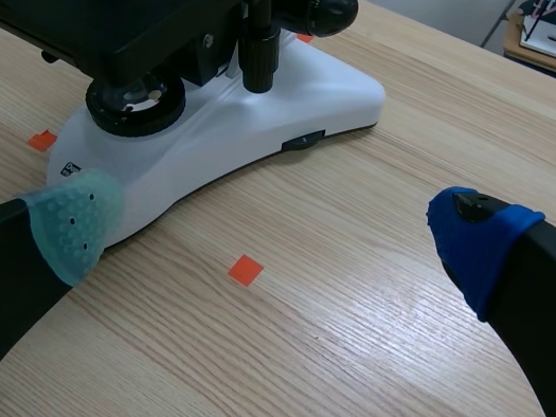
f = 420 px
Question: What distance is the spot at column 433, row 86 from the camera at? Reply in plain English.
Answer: Somewhere near 0.430 m.

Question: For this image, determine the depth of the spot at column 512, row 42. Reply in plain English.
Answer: It's roughly 1.008 m from the lens.

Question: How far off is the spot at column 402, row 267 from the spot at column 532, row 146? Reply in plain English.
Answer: approx 0.203 m

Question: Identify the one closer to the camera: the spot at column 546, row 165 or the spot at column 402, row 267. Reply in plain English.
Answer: The spot at column 402, row 267, I think.

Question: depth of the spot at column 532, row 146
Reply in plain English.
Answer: It's 0.392 m away.

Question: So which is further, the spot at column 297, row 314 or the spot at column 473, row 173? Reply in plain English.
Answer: The spot at column 473, row 173 is farther.

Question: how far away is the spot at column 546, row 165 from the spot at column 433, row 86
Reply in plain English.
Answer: I get 0.139 m.

